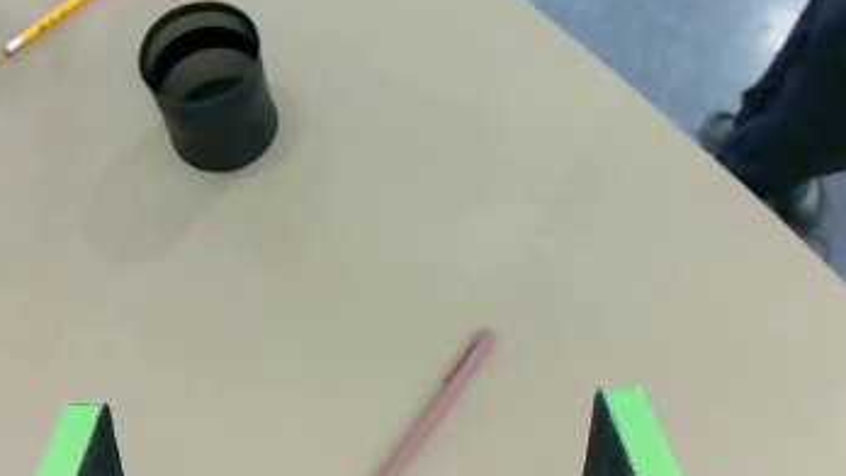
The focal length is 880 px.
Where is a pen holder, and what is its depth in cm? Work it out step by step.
Pixel: (207, 37)
Opposite edges: (183, 6), (238, 169)
Size in pixels = √((238 - 183)² + (169 - 6)²) = 172 px
True size ≈ 12.2 cm
Depth = focal length × true size / size in pixels = 880 × 12.2 / 172 = 62.4 cm
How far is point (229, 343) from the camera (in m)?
0.581
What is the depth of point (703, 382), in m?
0.547
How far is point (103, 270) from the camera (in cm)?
60.9
